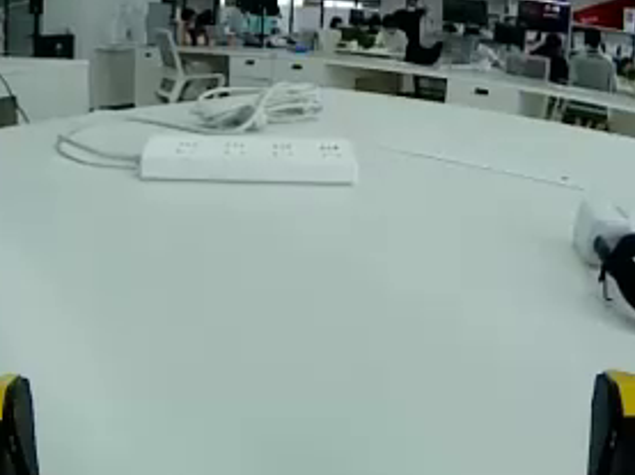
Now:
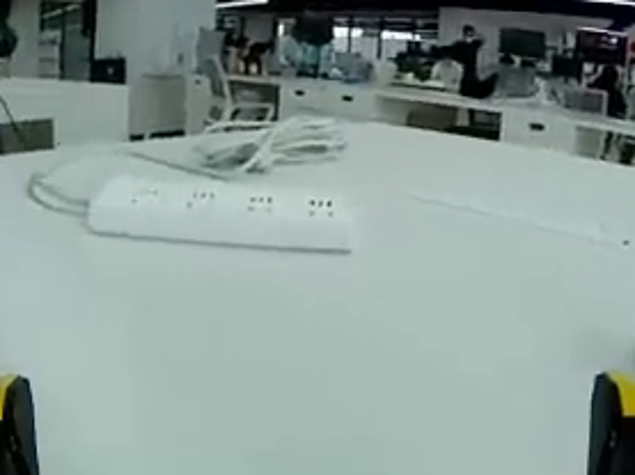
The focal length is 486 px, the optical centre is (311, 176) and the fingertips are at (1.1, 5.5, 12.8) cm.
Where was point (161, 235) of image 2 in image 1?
[207, 177]
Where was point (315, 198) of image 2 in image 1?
[324, 144]
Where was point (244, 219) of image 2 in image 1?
[269, 163]
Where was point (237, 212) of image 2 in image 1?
[264, 157]
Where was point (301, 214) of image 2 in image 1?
[315, 157]
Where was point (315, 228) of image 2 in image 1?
[328, 168]
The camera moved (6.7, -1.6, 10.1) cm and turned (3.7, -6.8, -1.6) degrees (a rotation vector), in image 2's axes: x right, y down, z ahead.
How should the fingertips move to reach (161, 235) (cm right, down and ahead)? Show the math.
In image 1: (207, 177)
Lens distortion: small
Without the rotation = (207, 177) rotated by (-3.7, 6.8, 1.6) degrees = (266, 206)
Parallax in x = 266 − 161 = 105 px
Pixels from centre = 266 − 311 = -45 px
Depth = (focal length × move right − pixels from centre × move ahead) / parallax = (486 × 6.7 − (-45) × 10.1) / 105 = (3256.2 − (-454.5)) / 105 = 3710.7 / 105 = 35.3 cm
Right of the camera ≈ -11.3 cm
Down from the camera ≈ 4.4 cm
From the fingertips = (right, down, depth) − fingertips = (-11.3, 4.4, 35.3) − (1.1, 5.5, 12.8) = (-12.4, -1.1, 22.5) cm
Would the fingertips close on that exact spot? no
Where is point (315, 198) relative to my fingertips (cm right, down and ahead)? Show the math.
In image 1: (324, 144)
Lens distortion: small
Without the rotation = (324, 144) rotated by (-3.7, 6.8, 1.6) degrees = (383, 176)
Parallax in x = 383 − 315 = 68 px
Pixels from centre = 383 − 311 = 72 px
Depth = (focal length × move right − pixels from centre × move ahead) / parallax = (486 × 6.7 − 72 × 10.1) / 68 = (3256.2 − 727.2) / 68 = 2529 / 68 = 37.2 cm
Right of the camera = (x − centre x) × depth / focal length = (315 − 311) × 37.2 / 486 = 0.3 cm
Down from the camera = (y − centre y) × depth / focal length = (198 − 176) × 37.2 / 486 = 1.7 cm
From the fingertips = (right, down, depth) − fingertips = (0.3, 1.7, 37.2) − (1.1, 5.5, 12.8) = (-0.8, -3.8, 24.4) cm
Would the fingertips close on that exact spot? no
